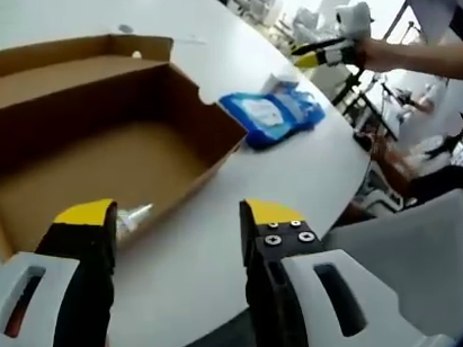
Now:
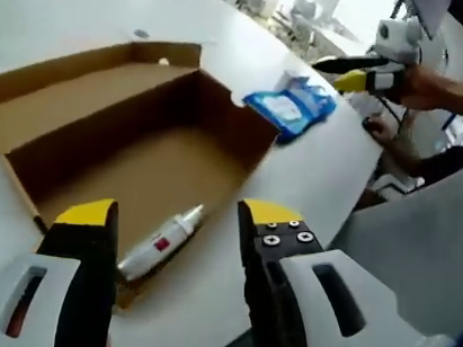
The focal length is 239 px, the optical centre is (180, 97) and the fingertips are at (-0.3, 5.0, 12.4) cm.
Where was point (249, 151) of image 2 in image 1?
[212, 151]
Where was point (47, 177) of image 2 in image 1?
[2, 157]
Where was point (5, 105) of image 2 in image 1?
out of view
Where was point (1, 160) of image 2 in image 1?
out of view
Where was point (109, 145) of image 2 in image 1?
[69, 133]
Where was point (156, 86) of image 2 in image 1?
[116, 75]
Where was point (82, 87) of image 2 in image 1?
[49, 73]
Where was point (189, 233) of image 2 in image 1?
[133, 232]
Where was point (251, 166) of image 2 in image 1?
[213, 166]
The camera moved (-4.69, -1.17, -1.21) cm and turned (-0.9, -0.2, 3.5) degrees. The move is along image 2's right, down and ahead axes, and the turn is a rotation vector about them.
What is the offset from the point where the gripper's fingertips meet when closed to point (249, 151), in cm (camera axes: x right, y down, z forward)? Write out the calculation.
Match in image 1: (212, 151)
Lens distortion: too large to triangulate
Depth ≈ 34.2 cm
Right of the camera ≈ 10.3 cm
Down from the camera ≈ 8.1 cm
Offset = (right, down, depth) - fingertips = (10.3, 8.1, 34.2) - (-0.3, 5.0, 12.4) = (10.6, 3.1, 21.8) cm
Is that point where the fingertips would close? no
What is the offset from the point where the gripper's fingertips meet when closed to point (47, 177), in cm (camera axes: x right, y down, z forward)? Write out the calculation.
Match in image 1: (2, 157)
Lens distortion: too large to triangulate
Depth ≈ 21.5 cm
Right of the camera ≈ -14.1 cm
Down from the camera ≈ 8.5 cm
Offset = (right, down, depth) - fingertips = (-14.1, 8.5, 21.5) - (-0.3, 5.0, 12.4) = (-13.8, 3.5, 9.1) cm
Is that point where the fingertips would close? no
